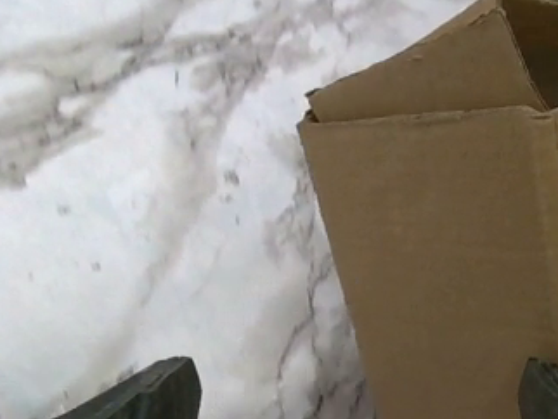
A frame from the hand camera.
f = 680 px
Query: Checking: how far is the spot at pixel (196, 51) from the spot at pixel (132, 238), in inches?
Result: 4.9 in
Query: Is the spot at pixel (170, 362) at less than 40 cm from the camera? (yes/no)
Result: yes
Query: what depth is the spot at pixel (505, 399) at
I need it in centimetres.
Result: 14.9 cm
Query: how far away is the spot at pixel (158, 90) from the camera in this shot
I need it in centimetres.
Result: 35.4 cm
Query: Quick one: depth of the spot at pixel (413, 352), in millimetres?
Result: 170 mm
